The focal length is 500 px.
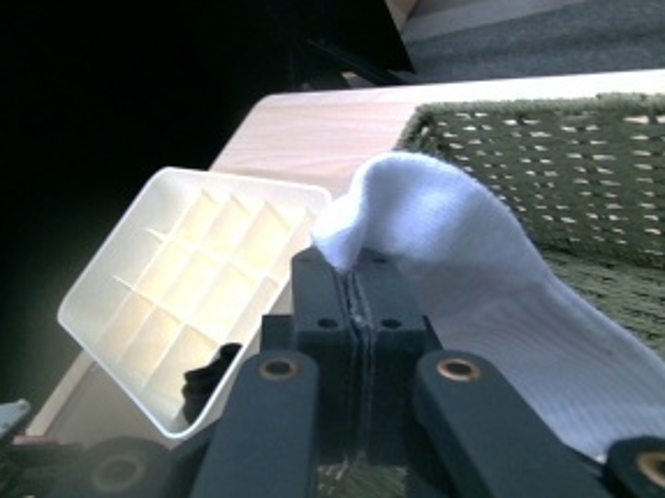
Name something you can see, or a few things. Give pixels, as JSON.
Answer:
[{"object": "sock", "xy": [501, 311]}]

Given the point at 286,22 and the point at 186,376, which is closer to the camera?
the point at 186,376

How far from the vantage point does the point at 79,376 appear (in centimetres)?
54.4

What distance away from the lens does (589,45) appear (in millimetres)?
1313

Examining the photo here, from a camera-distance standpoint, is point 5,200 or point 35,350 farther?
point 35,350

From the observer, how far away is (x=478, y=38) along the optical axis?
157.8cm

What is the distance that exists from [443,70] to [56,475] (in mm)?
1532

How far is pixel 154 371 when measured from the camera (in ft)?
1.308

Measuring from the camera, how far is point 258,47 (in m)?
1.534

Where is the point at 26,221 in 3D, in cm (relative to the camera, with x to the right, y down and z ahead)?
(-75.3, -6.9, 117.5)

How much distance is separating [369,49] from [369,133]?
108.0 cm

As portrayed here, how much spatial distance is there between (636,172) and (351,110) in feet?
1.126

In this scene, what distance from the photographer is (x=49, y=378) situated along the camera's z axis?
127.2 centimetres

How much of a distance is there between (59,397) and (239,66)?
119.9 cm

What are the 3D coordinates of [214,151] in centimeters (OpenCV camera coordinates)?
(-36.0, -29.5, 150.2)

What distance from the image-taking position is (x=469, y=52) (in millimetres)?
1571

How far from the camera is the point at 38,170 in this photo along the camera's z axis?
1172mm

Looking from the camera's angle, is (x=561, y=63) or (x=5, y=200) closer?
(x=5, y=200)
